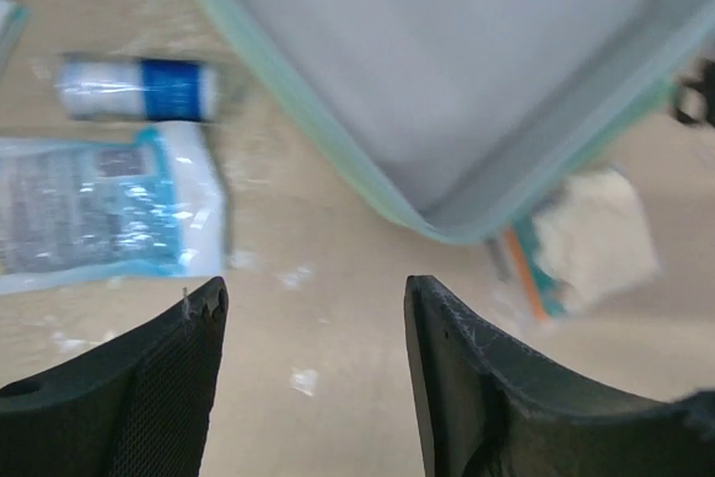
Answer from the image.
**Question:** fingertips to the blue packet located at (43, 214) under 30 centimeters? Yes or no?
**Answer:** Yes.

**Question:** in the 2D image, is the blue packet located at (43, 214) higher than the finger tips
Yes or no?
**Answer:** Yes.

